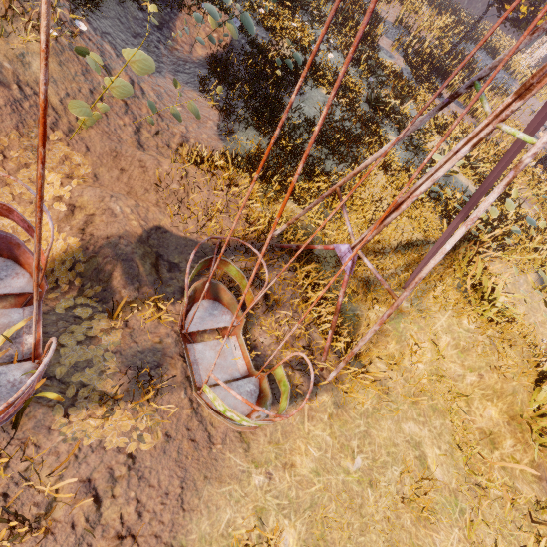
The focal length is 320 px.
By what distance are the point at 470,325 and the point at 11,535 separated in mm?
8073

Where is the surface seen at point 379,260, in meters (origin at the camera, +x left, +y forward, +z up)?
(-2.85, 8.39, 0.36)

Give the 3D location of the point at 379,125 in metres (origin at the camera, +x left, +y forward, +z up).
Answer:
(-4.00, 11.58, 5.61)

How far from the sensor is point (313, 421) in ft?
16.8

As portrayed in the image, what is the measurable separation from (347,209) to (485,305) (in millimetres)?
4064

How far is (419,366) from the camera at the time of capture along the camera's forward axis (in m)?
6.59

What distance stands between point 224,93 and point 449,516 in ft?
37.4

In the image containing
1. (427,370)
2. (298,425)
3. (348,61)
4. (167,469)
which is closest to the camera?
(348,61)

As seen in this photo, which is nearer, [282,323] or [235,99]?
[282,323]

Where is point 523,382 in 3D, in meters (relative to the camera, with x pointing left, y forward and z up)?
(-5.15, 6.37, -2.23)

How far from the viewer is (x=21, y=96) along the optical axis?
568 centimetres

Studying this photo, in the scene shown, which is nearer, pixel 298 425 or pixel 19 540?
pixel 19 540

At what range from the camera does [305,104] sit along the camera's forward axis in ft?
37.0

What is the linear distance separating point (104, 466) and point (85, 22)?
852cm

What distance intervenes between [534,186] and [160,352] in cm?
2329

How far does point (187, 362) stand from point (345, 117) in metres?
11.2

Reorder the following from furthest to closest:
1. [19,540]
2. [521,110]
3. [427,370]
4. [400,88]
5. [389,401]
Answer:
[521,110]
[400,88]
[427,370]
[389,401]
[19,540]

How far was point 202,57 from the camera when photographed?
1013 centimetres

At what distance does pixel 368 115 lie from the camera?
1248 centimetres

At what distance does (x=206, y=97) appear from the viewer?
912 cm

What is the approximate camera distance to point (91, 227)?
5.28m

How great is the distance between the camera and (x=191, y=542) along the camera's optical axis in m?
3.64

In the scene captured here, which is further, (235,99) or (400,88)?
(400,88)
